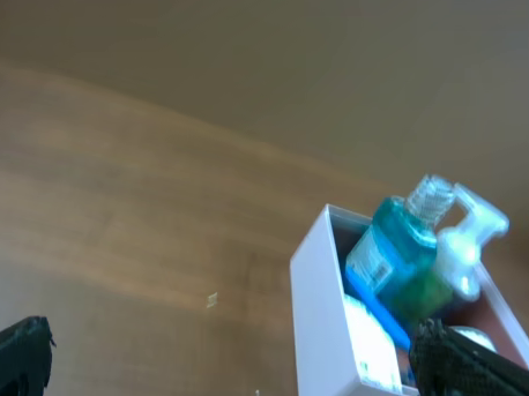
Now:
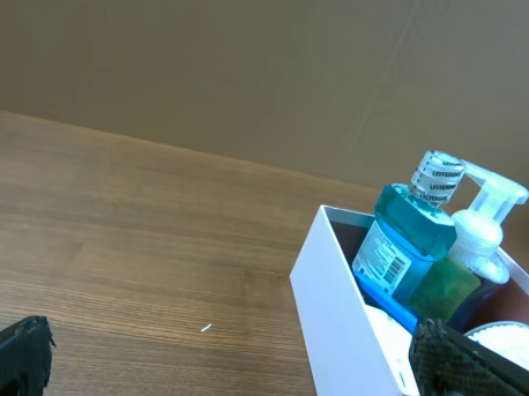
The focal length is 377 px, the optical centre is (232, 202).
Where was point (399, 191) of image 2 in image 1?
[395, 205]
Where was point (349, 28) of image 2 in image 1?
[383, 27]
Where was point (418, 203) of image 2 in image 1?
[410, 219]
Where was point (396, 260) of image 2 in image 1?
[383, 263]
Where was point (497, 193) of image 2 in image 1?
[481, 218]
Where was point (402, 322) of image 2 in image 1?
[380, 318]
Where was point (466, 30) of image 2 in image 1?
[499, 40]
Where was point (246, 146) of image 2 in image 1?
[268, 128]
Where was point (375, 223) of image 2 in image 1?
[371, 228]
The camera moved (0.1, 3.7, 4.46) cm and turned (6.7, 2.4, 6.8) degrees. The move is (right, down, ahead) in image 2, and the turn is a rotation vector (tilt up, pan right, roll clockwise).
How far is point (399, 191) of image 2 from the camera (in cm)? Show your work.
Same point in image 1: (395, 205)
Lens distortion: small
With the camera's turn undone = (395, 205) rotated by (-6.7, -2.4, -6.8) degrees = (379, 231)
Shift in y = 231 - 191 = 40 px
Pixels from centre = 231 - 202 = 29 px
Depth = (focal length * move down - pixels from centre * move ahead) / shift = (377 * 3.7 - 29 * 4.46) / 40 = (1394.9 - 129.34) / 40 = 1265.56 / 40 = 31.6 cm
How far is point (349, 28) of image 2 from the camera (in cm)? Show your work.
Same point in image 1: (383, 27)
Lens distortion: small
With the camera's turn undone = (383, 27) rotated by (-6.7, -2.4, -6.8) degrees = (341, 66)
Shift in y = 66 - 28 = 38 px
Pixels from centre = 66 - 202 = -136 px
Depth = (focal length * move down - pixels from centre * move ahead) / shift = (377 * 3.7 - (-136) * 4.46) / 38 = (1394.9 - (-606.56)) / 38 = 2001.46 / 38 = 52.7 cm
